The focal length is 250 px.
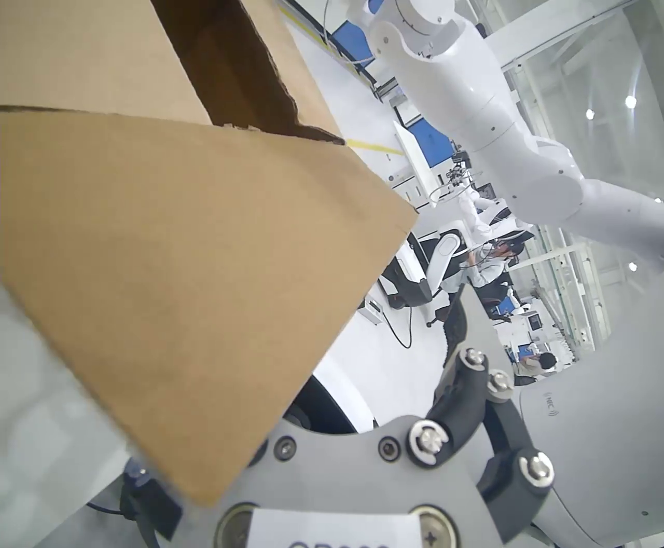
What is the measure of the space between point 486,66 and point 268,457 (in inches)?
17.01

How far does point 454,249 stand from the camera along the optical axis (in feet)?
6.333

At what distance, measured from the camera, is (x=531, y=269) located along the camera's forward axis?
5942mm

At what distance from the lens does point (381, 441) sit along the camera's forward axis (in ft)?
0.201

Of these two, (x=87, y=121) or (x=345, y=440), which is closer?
(x=345, y=440)

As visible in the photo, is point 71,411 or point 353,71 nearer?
point 71,411

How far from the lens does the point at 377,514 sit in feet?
0.163

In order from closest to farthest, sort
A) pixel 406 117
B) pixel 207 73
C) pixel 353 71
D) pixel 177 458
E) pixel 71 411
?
1. pixel 177 458
2. pixel 71 411
3. pixel 207 73
4. pixel 353 71
5. pixel 406 117

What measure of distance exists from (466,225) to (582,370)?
1781 millimetres

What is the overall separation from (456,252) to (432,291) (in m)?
0.371

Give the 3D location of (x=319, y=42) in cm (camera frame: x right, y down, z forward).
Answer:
(-23.8, -316.9, 321.9)

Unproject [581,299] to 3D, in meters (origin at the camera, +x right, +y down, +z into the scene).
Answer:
(5.604, 0.566, 5.341)

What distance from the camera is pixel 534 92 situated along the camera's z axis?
477.1cm

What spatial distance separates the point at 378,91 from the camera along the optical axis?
5390mm

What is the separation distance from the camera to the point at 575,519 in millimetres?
223

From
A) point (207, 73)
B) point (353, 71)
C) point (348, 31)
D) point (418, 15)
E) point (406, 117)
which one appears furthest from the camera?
point (406, 117)

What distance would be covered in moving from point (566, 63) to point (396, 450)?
7.441m

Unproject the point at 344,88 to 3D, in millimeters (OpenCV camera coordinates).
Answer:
(112, -2712, 3528)

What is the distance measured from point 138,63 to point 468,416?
202mm

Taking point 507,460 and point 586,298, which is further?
point 586,298

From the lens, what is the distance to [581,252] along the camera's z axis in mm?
5240

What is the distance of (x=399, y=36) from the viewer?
0.850 ft
